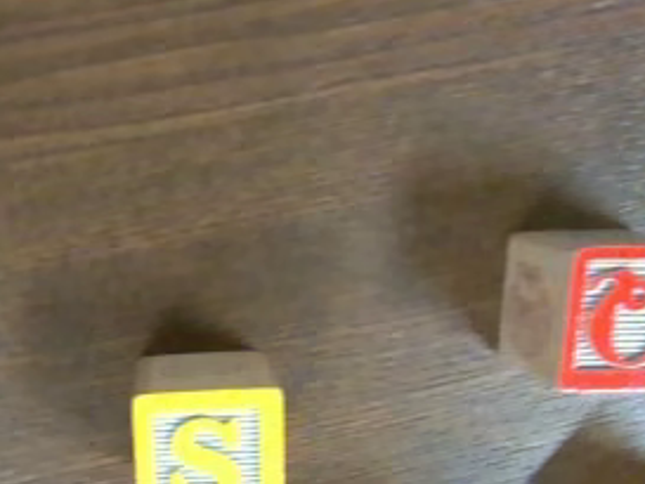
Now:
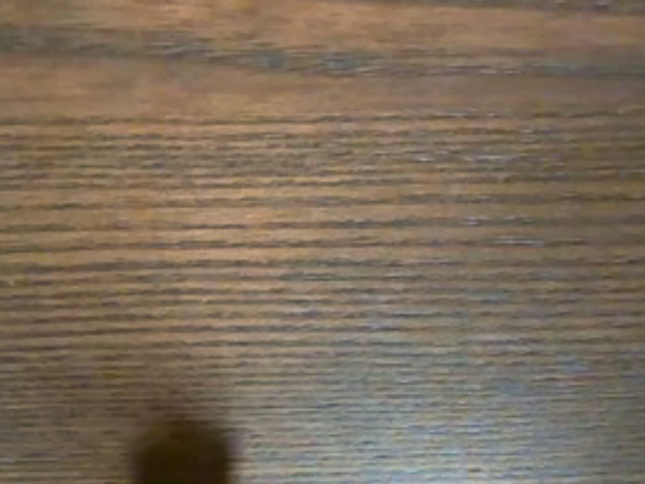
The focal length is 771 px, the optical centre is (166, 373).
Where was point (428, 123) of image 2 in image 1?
out of view
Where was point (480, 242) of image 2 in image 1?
out of view
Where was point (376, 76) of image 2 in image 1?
out of view
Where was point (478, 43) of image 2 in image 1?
out of view
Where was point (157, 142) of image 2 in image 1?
out of view
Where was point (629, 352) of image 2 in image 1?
out of view
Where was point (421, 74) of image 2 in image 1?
out of view
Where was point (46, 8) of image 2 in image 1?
out of view
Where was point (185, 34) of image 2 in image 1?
out of view
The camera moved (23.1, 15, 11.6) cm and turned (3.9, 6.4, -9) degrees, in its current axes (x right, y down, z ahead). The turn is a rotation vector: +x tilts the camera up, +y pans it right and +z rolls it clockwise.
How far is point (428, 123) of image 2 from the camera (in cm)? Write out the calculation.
Same point in image 1: out of view, so can't triangulate
Depth by eye ≈ 10.8 cm
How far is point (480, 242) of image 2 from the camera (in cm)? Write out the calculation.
Same point in image 1: out of view, so can't triangulate
Depth by eye ≈ 11.2 cm
